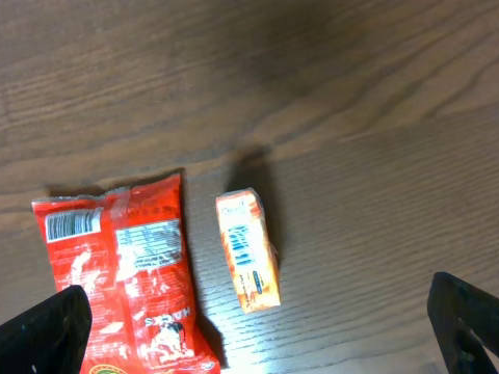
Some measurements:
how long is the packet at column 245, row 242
7.6 cm.
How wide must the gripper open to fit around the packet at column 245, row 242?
2.8 cm.
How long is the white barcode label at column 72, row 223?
4.0 cm.
